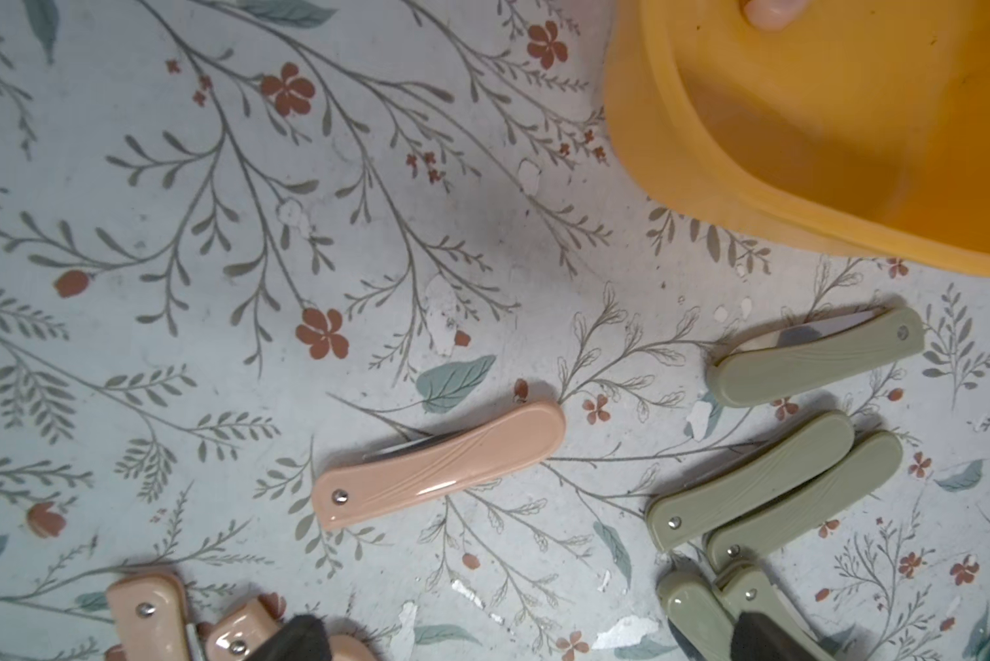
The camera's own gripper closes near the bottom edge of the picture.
1. Give the along-axis distance from the fingertip plane to the single pink knife near (438, 461).
Around 78 millimetres.
2. How far must I translate sideways so my jaws align with the single pink knife near (438, 461)?
40 millimetres left.
